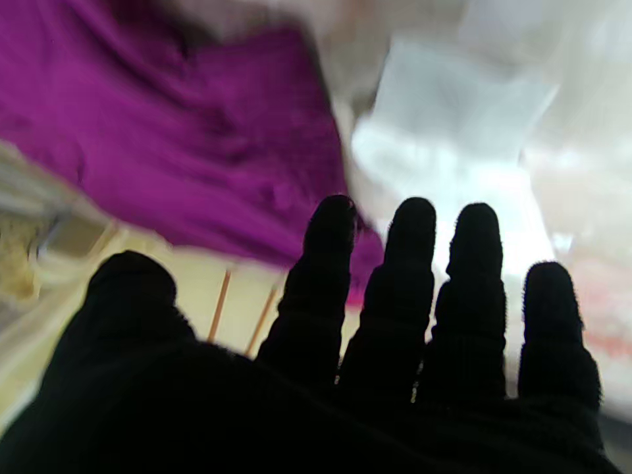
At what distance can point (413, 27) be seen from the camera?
11.9 cm

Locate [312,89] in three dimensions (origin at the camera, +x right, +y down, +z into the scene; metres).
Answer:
(-0.001, -0.065, 0.158)

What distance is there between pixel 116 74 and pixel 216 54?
7.0 centimetres

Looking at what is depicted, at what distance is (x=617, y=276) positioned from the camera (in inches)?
7.45

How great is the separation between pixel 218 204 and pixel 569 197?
0.253 meters

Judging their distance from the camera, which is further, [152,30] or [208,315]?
[208,315]

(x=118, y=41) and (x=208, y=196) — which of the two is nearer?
(x=118, y=41)

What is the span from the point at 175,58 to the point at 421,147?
0.413 feet

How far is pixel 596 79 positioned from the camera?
106 mm

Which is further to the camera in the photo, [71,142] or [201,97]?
[71,142]

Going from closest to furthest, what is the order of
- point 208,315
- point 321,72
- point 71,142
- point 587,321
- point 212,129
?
point 321,72
point 212,129
point 587,321
point 71,142
point 208,315

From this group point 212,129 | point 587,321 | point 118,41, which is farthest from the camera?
point 587,321

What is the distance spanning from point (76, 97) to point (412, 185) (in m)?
0.222

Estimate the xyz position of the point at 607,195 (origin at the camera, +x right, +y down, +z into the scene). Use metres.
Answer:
(0.127, -0.018, 0.142)

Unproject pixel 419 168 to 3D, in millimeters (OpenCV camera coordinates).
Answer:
(54, -35, 181)

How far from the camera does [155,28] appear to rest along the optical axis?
171mm

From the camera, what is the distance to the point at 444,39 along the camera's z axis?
117 millimetres

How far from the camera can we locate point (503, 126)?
137 millimetres

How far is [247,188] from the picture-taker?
0.812ft

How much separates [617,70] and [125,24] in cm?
20.1

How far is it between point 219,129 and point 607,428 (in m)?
0.669

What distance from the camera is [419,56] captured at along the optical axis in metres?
0.127

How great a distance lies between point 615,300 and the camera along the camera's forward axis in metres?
0.213
